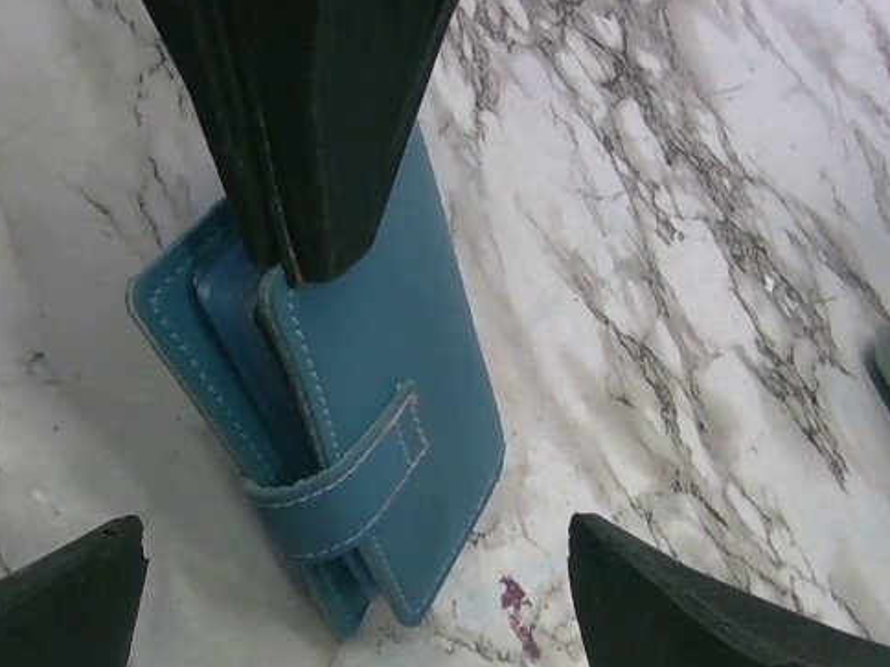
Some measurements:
Looking down the gripper's axis, how far ahead of the tips is the card holder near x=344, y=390? I need it in mm. Return JSON.
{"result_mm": 9}
Is the card holder on the gripper's line, within 50 millimetres? Return JSON.
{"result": true}
